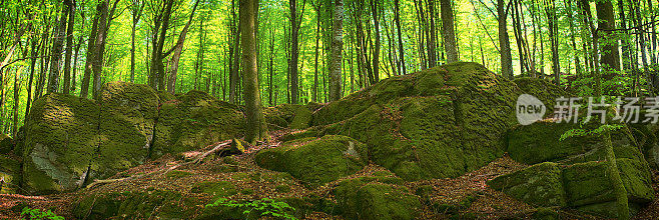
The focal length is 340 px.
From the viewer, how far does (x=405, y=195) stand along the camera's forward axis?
6145 mm

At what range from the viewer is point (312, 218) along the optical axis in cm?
576

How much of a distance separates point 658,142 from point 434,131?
232 inches

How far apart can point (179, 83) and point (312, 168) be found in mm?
32235

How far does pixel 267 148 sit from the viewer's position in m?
8.79

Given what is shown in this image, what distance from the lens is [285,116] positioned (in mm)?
13704

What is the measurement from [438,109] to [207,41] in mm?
18550

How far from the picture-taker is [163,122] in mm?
11787

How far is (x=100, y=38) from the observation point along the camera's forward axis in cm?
1297

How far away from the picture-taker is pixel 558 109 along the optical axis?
1014 cm

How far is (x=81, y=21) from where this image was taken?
20873mm

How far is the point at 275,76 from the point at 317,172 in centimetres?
2122

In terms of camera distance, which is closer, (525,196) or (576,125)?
(525,196)

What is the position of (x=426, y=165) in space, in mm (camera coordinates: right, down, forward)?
(2188, 1253, 7609)

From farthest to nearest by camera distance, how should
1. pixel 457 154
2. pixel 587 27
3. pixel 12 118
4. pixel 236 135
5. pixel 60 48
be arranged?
1. pixel 12 118
2. pixel 60 48
3. pixel 236 135
4. pixel 457 154
5. pixel 587 27

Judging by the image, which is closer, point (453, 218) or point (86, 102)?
point (453, 218)

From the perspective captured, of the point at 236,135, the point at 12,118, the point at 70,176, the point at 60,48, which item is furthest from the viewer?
the point at 12,118

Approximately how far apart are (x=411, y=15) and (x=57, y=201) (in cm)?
1904

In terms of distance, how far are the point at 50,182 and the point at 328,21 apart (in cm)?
1359

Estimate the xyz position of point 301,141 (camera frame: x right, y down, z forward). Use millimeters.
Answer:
(-693, 810, 8748)

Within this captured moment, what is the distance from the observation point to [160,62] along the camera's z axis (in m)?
15.5

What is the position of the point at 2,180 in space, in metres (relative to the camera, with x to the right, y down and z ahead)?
(-8.62, 1.86, 9.20)
